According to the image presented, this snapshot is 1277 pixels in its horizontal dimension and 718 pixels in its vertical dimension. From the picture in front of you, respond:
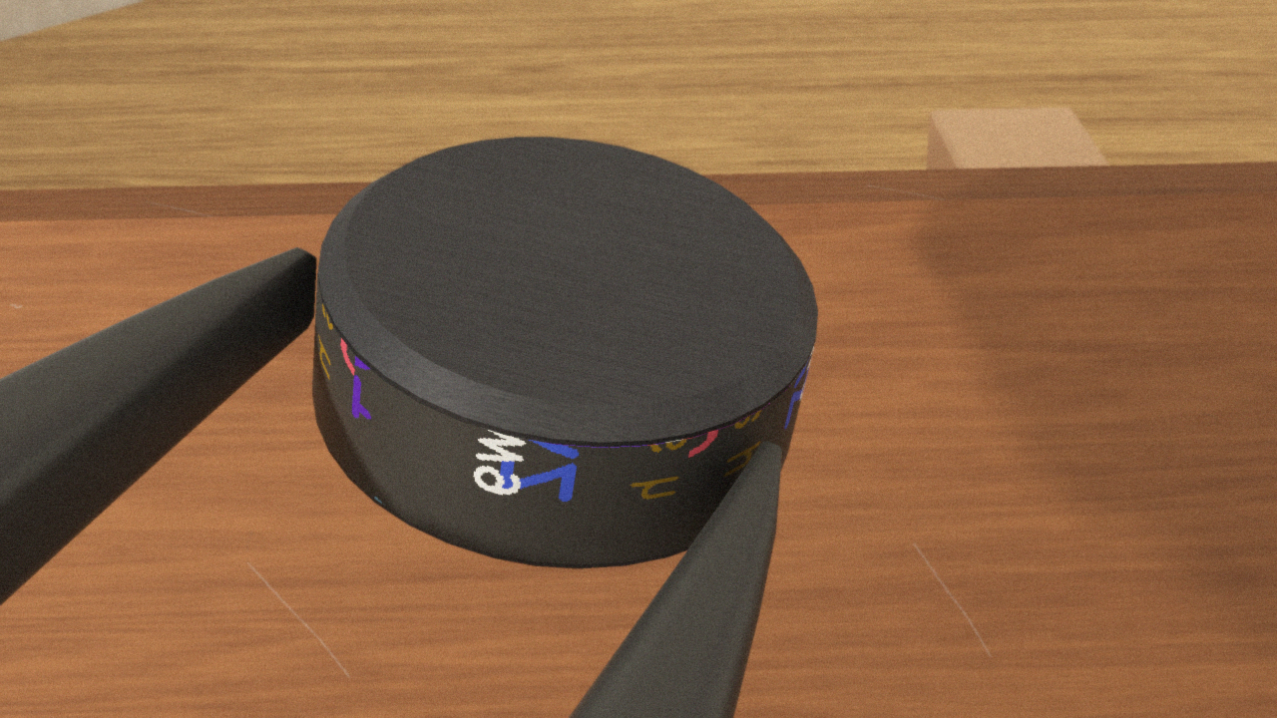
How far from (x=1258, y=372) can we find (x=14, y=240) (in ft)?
1.05

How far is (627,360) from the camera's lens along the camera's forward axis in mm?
305

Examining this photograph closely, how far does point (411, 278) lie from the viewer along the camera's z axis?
314 mm

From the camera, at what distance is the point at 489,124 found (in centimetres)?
350.7

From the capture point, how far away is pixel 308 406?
49.8 centimetres

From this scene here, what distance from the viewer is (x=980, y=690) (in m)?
0.55

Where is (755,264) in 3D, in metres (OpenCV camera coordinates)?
(0.020, -0.016, 0.331)

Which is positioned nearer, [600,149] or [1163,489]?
[600,149]

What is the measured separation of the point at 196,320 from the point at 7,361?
0.20 m

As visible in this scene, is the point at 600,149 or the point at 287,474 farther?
the point at 287,474

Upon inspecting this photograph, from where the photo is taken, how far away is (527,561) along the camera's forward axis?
1.017 feet

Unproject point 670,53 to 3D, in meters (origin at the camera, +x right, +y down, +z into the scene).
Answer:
(0.065, -0.609, 3.845)

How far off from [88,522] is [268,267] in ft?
0.18

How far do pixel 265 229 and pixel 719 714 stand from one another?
25.2 cm

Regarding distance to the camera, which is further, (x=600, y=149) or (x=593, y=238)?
(x=600, y=149)

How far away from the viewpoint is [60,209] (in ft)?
1.56

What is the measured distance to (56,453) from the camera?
0.28 metres
